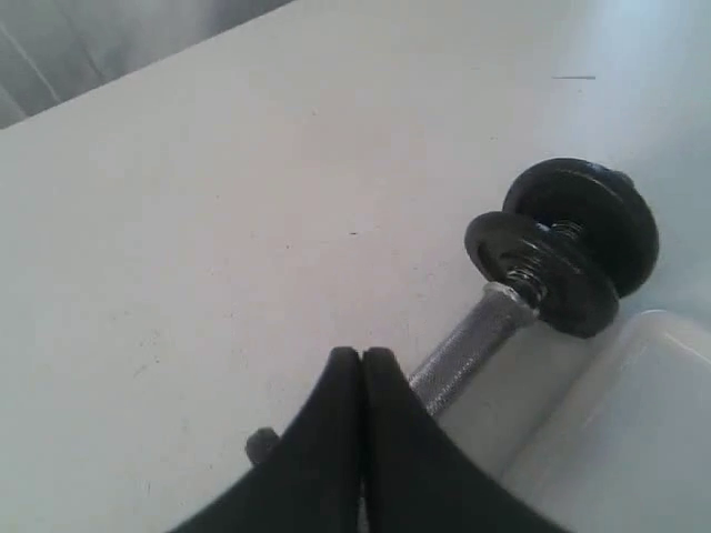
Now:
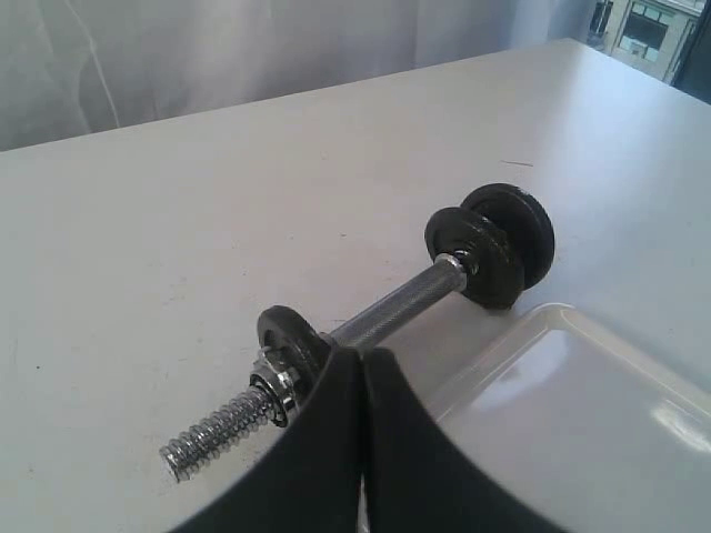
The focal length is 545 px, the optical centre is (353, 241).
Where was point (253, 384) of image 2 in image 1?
out of view
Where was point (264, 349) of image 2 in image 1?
hidden
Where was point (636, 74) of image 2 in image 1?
out of view
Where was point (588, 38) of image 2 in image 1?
out of view
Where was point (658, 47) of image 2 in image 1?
out of view
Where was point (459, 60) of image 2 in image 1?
out of view
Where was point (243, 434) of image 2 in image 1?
out of view
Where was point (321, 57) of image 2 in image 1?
out of view
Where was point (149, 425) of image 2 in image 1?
out of view
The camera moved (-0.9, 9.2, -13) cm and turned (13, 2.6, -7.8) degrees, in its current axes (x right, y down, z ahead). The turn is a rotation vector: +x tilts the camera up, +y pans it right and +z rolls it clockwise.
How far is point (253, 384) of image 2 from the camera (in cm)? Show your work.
In image 1: out of view, so can't triangulate
Estimated depth ≈ 32.7 cm
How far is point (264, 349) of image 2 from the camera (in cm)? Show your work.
In image 1: hidden, so can't triangulate
Estimated depth ≈ 33.3 cm
